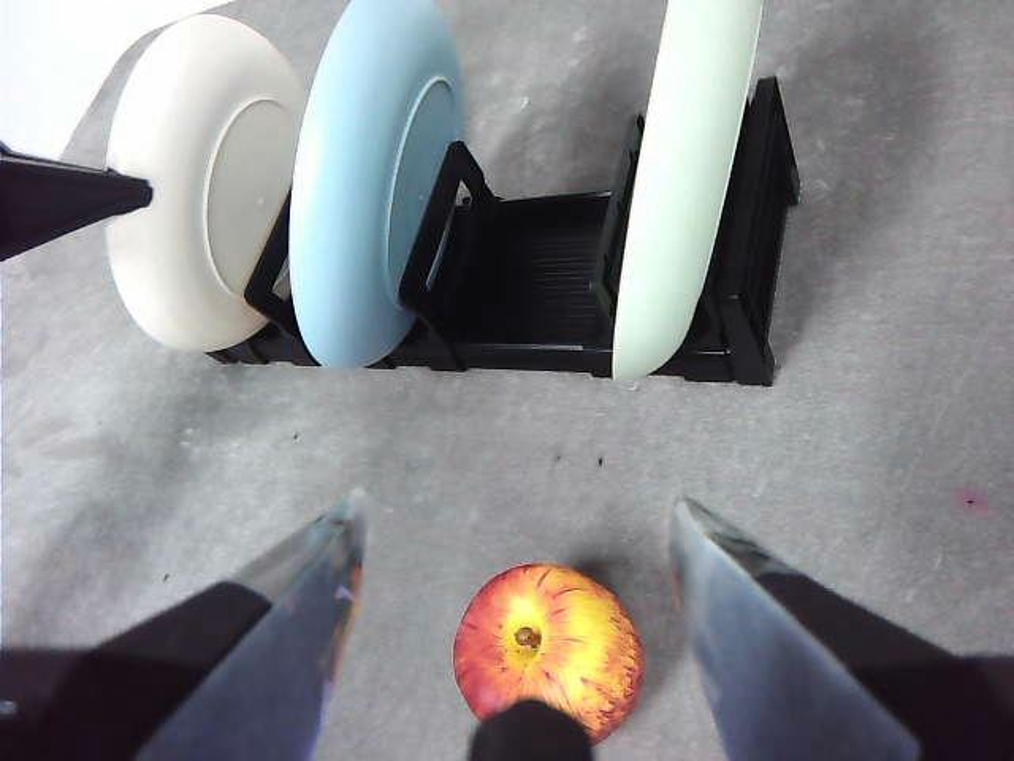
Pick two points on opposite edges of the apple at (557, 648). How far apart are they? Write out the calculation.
Actual span ~ 7.4 cm
Opposite edges: (458, 629), (643, 666)
Apparent span = sqrt((643 - 458)**2 + (666 - 629)**2) = 189 px
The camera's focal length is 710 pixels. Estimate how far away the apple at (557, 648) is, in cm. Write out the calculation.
Distance = focal length * actual span / apparent span = 710 * 7.4 / 189 = 27.8 cm
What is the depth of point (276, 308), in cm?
45.0
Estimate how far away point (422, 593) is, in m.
0.375
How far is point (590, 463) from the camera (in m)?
0.367
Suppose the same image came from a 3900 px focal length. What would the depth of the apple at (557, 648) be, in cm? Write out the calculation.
Distance = focal length * actual span / apparent span = 3900 * 7.4 / 189 = 152.7 cm
